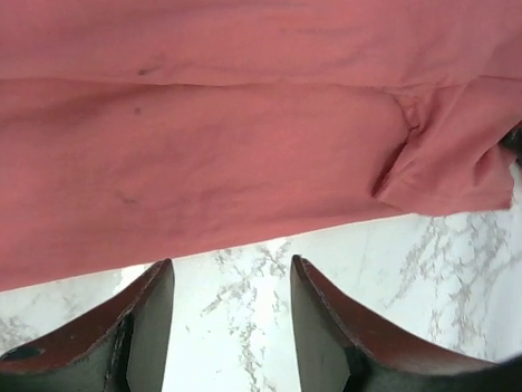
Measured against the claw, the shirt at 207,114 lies left.
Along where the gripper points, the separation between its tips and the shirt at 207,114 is 0.147 m.
